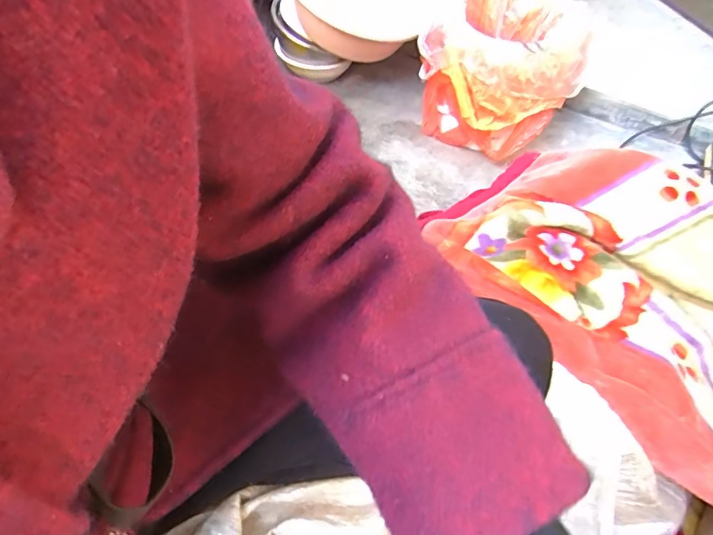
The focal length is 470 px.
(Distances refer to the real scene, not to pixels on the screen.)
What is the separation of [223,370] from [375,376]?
0.142m

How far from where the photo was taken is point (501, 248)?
27.04 inches

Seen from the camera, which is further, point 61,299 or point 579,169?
point 579,169

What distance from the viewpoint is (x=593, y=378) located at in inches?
20.79

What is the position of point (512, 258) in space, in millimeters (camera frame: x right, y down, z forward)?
(213, -13, 650)

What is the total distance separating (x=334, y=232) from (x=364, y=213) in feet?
0.058

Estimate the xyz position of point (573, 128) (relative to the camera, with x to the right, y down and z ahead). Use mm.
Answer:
(527, -339, 1158)

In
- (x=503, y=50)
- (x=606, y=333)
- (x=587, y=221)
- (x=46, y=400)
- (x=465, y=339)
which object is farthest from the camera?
(x=503, y=50)

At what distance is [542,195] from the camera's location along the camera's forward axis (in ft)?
2.304

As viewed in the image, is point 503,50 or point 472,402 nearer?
point 472,402

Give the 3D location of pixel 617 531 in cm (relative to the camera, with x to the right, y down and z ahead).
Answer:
(28.7, 29.0, 52.8)

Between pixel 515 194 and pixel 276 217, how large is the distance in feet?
1.859

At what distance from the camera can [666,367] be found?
598mm

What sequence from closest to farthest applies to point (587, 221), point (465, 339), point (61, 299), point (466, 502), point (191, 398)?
1. point (61, 299)
2. point (466, 502)
3. point (465, 339)
4. point (191, 398)
5. point (587, 221)

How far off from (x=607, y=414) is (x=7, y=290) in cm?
54.7

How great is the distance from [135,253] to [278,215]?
0.092 meters

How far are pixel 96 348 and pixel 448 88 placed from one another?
3.024 ft

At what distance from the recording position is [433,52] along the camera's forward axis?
0.904 meters

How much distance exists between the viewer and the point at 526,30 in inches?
39.67

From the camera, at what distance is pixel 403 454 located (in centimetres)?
19.9

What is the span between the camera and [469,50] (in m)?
0.936

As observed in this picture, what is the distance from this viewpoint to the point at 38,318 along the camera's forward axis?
11.6cm

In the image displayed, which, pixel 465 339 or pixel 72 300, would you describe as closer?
pixel 72 300
